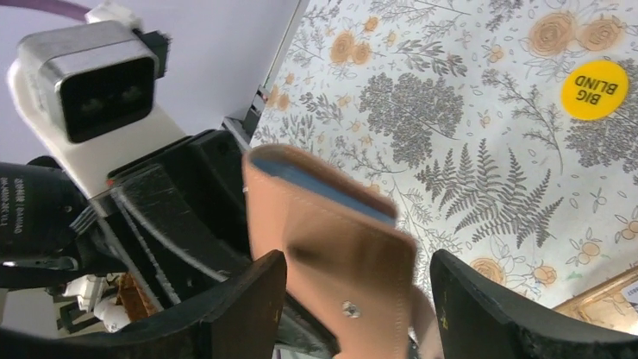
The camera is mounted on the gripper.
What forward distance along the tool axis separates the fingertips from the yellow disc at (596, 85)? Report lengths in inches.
8 inches
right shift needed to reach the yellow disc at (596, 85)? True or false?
true
